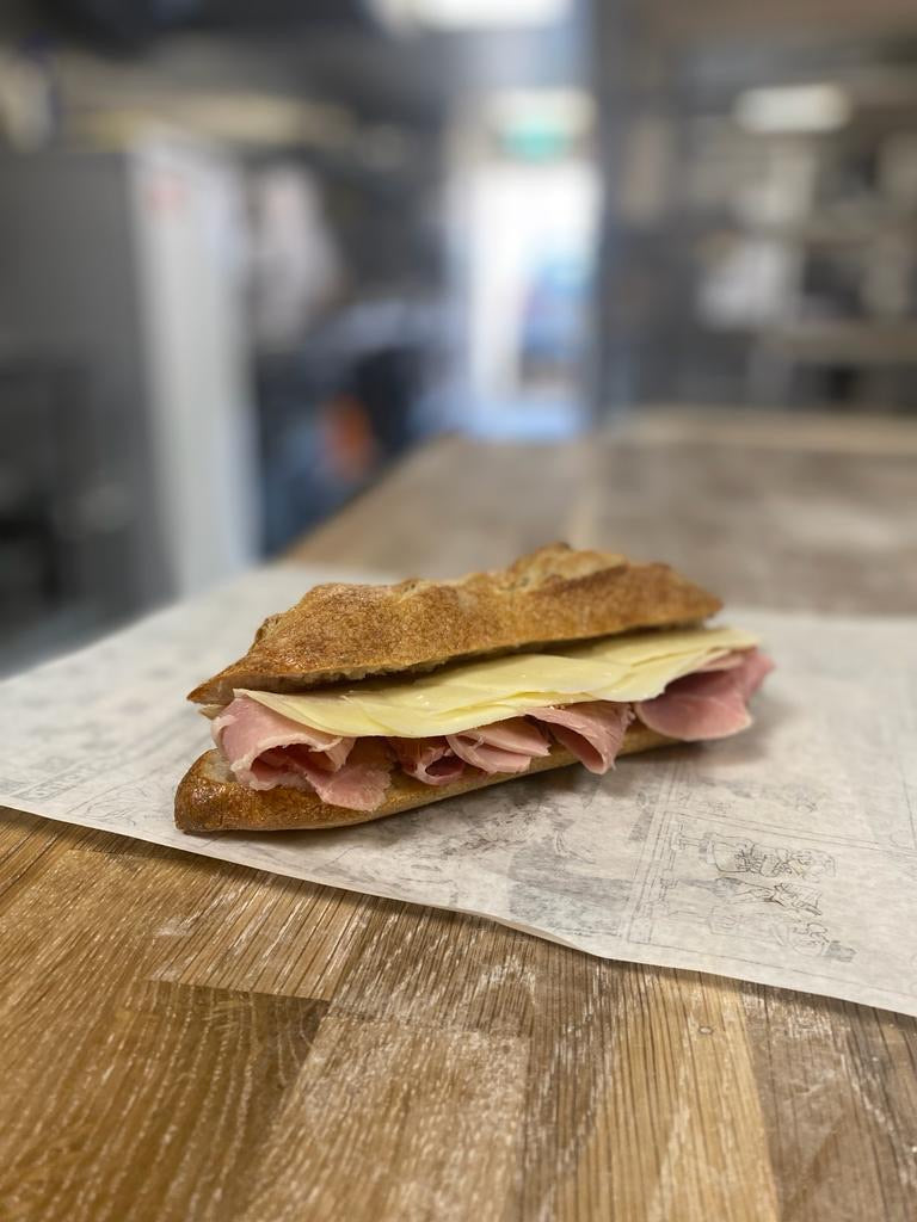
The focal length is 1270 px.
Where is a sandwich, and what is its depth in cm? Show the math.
Position in the image: (463, 691)
Opposite edges: (180, 783), (748, 631)
Apparent size = √((748 - 180)² + (783 - 631)²) = 588 px
Actual size ≈ 19.7 cm
Distance = focal length · actual size / apparent size = 1270 · 19.7 / 588 = 42.5 cm
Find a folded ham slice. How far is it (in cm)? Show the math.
Position in the image: (295, 757)
Opposite edges: (213, 723), (385, 795)
Apparent size = √((385 - 213)² + (795 - 723)²) = 186 px
Actual size ≈ 5.9 cm
Distance = focal length · actual size / apparent size = 1270 · 5.9 / 186 = 40.3 cm
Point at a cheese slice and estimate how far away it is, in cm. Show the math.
Position in the image: (508, 685)
Opposite edges: (237, 693), (757, 642)
Apparent size = √((757 - 237)² + (693 - 642)²) = 522 px
Actual size ≈ 17.6 cm
Distance = focal length · actual size / apparent size = 1270 · 17.6 / 522 = 42.8 cm
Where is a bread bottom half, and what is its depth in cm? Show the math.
Position in the image: (307, 810)
Opposite edges: (174, 810), (670, 741)
Apparent size = √((670 - 174)² + (810 - 741)²) = 501 px
Actual size ≈ 15.6 cm
Distance = focal length · actual size / apparent size = 1270 · 15.6 / 501 = 39.5 cm
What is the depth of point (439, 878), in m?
0.38
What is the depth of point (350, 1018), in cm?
33.5
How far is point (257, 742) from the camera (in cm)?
39.9
